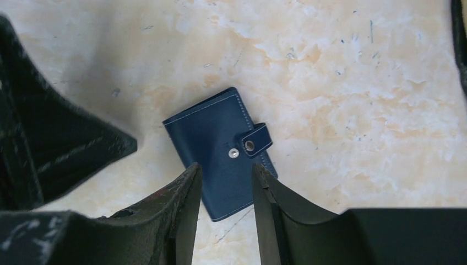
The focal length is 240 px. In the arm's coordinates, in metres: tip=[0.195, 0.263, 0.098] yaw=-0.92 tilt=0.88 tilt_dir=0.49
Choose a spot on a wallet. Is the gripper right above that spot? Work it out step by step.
Wallet: at (219, 141)
Where the gripper would land: (213, 156)
Error right in the image ≈ 0.005 m
Error up in the image ≈ 0.014 m
Image right, in the arm's axes = (cos(yaw), sin(yaw)) = (cos(-0.92), sin(-0.92)) = (0.606, -0.796)
Image up, in the arm's axes = (-sin(yaw), cos(yaw)) = (0.796, 0.606)
Move = error right * image right + error up * image up = 0.005 * (0.606, -0.796) + 0.014 * (0.796, 0.606) = (0.014, 0.005) m
Target = tip + move = (0.195, 0.263) + (0.014, 0.005) = (0.209, 0.268) m
Length of the move = sqrt(0.014^2 + 0.005^2) = 0.015 m
Lined up (within 0.02 m)? 0.015 < 0.02, so yes
